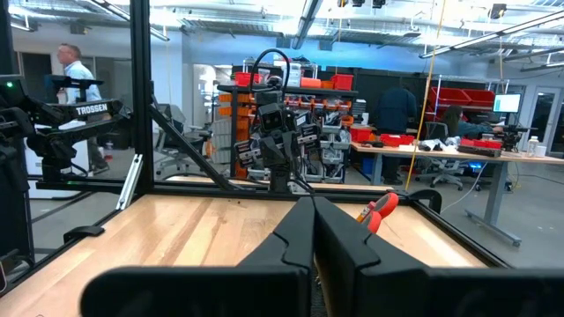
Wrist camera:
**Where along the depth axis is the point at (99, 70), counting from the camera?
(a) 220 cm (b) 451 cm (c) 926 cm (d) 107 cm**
(b)

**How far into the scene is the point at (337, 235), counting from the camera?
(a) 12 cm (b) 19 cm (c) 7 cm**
(c)

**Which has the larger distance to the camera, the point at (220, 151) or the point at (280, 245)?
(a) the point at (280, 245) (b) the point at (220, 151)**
(b)

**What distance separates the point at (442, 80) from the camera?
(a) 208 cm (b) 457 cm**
(b)

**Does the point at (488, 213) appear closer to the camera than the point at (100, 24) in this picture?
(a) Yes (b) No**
(a)

